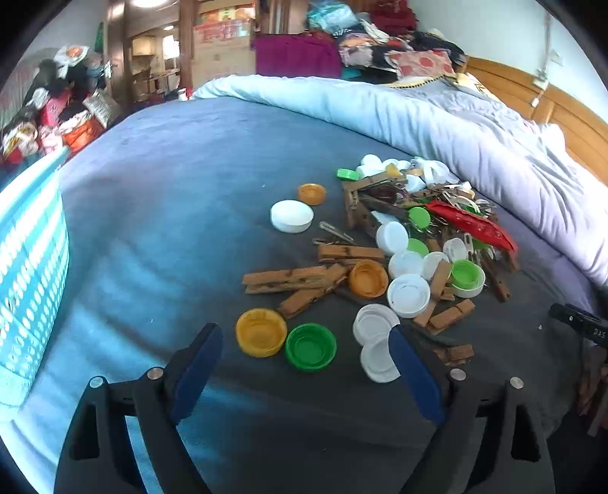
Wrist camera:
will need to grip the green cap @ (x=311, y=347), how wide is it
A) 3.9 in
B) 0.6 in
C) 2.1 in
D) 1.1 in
D)

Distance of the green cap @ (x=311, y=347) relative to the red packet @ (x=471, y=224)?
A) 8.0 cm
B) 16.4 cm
B)

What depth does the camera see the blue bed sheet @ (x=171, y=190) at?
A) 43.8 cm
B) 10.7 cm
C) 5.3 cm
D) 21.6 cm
D)

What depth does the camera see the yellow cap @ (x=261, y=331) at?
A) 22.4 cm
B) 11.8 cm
B)

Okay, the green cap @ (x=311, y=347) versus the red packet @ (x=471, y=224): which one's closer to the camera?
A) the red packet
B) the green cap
B)

